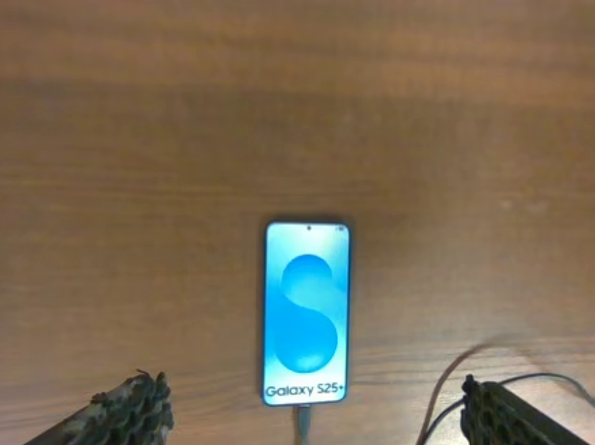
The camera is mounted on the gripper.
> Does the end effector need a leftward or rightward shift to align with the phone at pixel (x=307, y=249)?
left
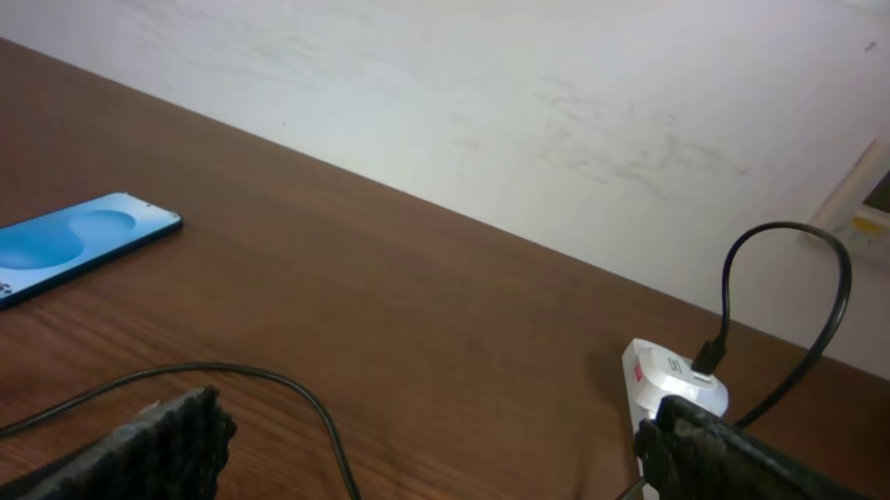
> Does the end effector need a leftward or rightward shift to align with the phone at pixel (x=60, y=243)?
left
